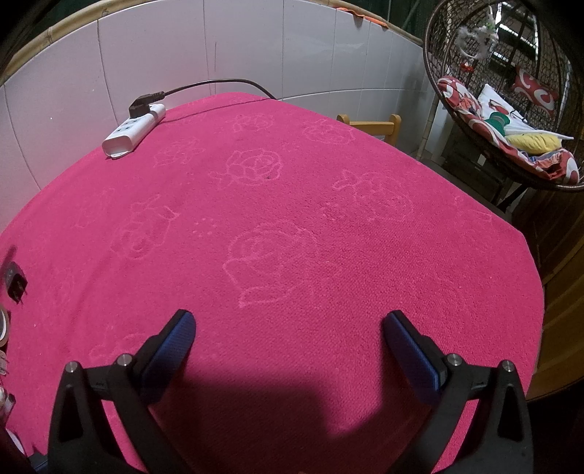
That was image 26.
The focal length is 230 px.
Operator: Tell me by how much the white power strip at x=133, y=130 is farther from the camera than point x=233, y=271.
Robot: By about 3.5 inches.
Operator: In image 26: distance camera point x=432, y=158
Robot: 53.7 inches.
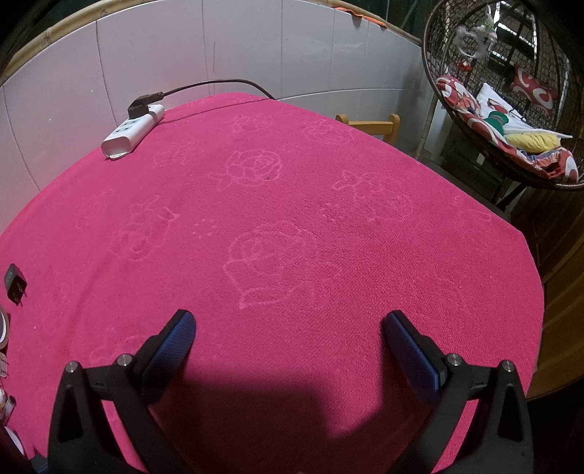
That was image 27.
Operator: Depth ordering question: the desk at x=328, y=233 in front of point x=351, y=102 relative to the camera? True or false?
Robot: True.
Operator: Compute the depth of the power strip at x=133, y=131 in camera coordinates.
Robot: It's 8.5 inches away.
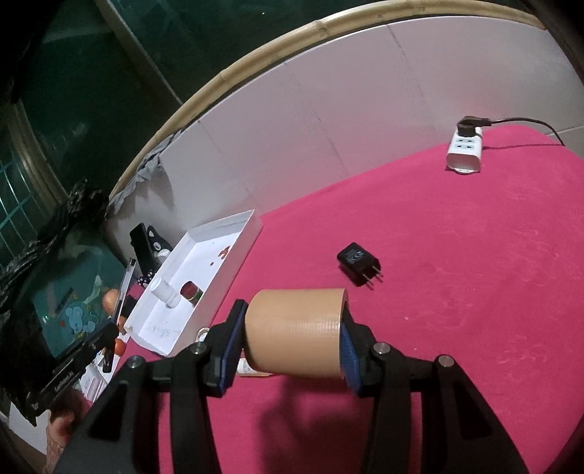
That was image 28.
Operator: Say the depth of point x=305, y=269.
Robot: 11.3 inches or so.
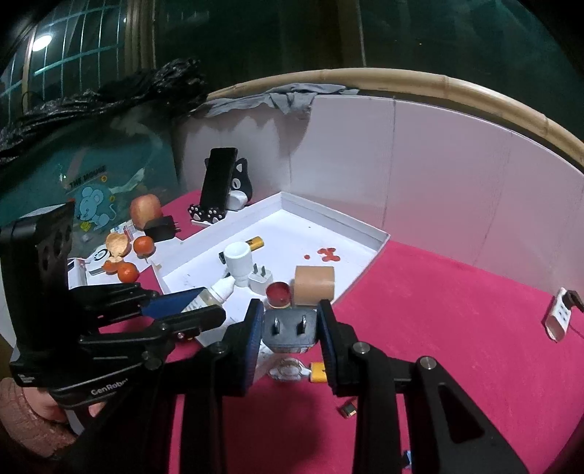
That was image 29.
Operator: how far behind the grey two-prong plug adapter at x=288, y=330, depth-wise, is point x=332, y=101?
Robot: Depth difference is 8.1 inches.
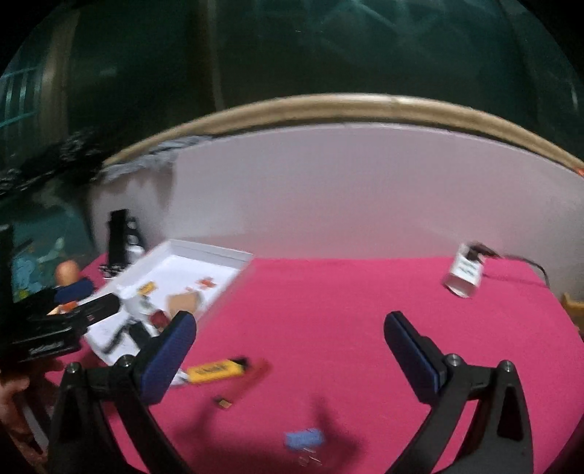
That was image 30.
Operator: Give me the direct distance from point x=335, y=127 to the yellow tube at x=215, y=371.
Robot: It comes to 15.3 inches.
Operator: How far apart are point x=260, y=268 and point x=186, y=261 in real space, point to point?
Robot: It's about 7.2 inches.
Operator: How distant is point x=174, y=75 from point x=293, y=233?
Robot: About 19.9 inches, straight-line.
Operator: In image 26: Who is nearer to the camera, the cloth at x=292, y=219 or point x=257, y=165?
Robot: The cloth at x=292, y=219, I think.
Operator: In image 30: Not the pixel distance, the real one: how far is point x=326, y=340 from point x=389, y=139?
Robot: Somewhere around 12.7 inches.
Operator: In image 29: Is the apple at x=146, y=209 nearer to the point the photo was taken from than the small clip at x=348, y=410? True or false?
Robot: False.
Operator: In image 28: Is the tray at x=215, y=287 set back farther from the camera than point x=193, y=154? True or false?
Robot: False.
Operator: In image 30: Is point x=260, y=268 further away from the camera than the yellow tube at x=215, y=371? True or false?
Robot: True.
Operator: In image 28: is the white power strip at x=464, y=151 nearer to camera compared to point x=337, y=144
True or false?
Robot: True.
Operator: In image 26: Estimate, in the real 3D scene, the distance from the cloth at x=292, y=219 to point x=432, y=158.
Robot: ~68.8 inches
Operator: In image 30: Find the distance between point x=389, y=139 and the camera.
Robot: Somewhere near 12.4 inches.
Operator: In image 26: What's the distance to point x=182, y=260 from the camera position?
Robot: Depth: 5.2 inches.
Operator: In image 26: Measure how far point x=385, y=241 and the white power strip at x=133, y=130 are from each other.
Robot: They're about 12.5 inches apart.
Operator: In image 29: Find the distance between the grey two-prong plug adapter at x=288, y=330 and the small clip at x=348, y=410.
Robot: 5.3 inches or so.
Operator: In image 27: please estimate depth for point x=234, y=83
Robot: 14.7 inches or so.
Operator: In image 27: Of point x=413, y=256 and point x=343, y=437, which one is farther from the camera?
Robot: That's point x=413, y=256.
